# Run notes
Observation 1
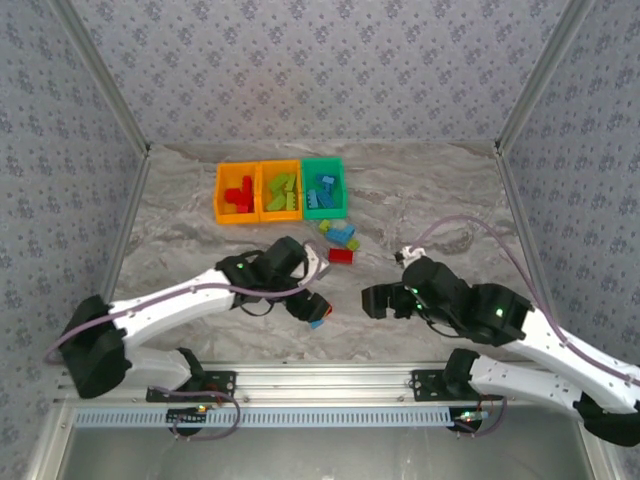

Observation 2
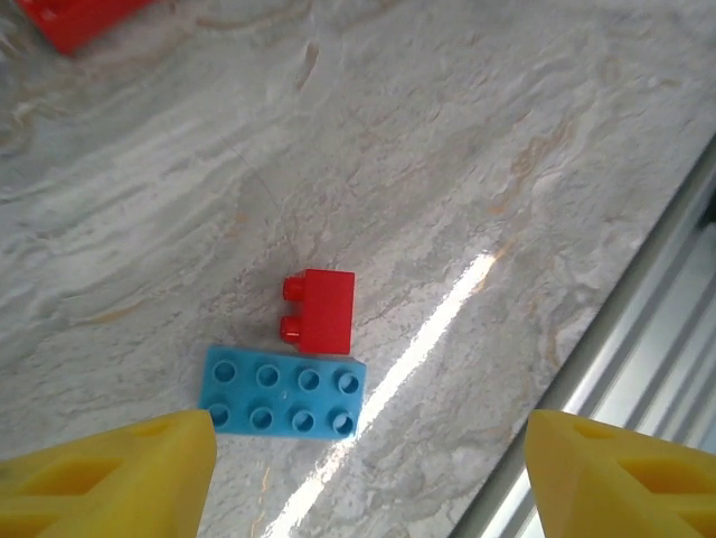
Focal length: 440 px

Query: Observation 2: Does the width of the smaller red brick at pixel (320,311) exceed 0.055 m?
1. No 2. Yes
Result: 1. No
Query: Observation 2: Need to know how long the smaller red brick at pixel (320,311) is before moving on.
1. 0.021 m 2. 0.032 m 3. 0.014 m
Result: 2. 0.032 m
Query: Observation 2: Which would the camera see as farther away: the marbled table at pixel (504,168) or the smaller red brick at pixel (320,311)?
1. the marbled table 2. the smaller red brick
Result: 1. the marbled table
